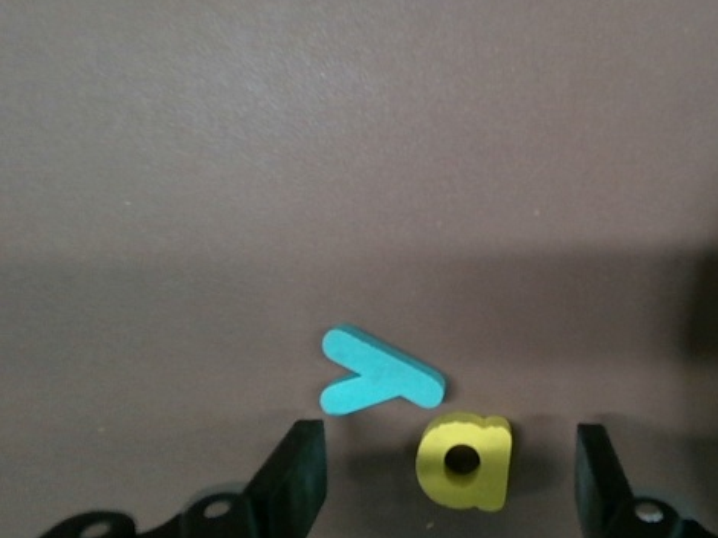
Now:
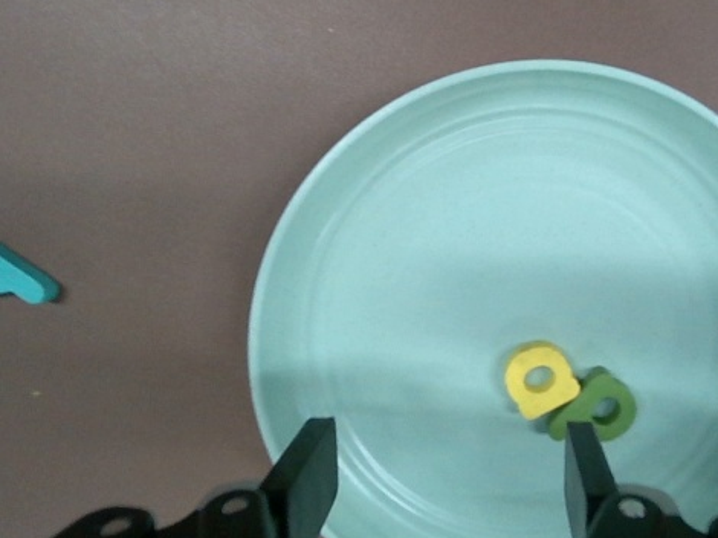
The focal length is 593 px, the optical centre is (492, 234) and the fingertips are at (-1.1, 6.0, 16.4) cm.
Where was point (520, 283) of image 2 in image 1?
out of view
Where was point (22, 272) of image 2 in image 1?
[414, 370]
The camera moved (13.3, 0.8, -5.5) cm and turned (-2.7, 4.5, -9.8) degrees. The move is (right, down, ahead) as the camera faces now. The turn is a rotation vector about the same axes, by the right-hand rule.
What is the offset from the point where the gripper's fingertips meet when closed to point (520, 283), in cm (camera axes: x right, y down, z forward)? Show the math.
In image 1: out of view, so can't triangulate
Depth by eye: about 22.0 cm
Right of the camera = (x - centre x) * depth / focal length = (520 - 492) * 22.0 / 593 = 1.0 cm
Down from the camera = (y - centre y) * depth / focal length = (283 - 234) * 22.0 / 593 = 1.8 cm
From the fingertips = (right, down, depth) - fingertips = (1.0, 1.8, 22.0) - (-1.1, 6.0, 16.4) = (2.1, -4.2, 5.6) cm
Is that point where the fingertips would close? no
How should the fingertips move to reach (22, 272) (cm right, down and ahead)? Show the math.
In image 1: (414, 370)
Lens distortion: small
With the camera's turn undone = (414, 370) rotated by (2.7, -4.5, 9.8) degrees = (347, 324)
Shift in x = 347 - 22 = 325 px
Pixels from centre = 347 - 492 = -145 px
Depth = (focal length * move right - pixels from centre * move ahead) / shift = (593 * 13.3 - (-145) * (-5.5)) / 325 = (7886.9 - 797.5) / 325 = 7089.4 / 325 = 21.8 cm
Right of the camera: about -17.5 cm
Down from the camera: about 1.4 cm
From the fingertips = (right, down, depth) - fingertips = (-17.5, 1.4, 21.8) - (-1.1, 6.0, 16.4) = (-16.4, -4.6, 5.4) cm
Is that point where the fingertips would close? no
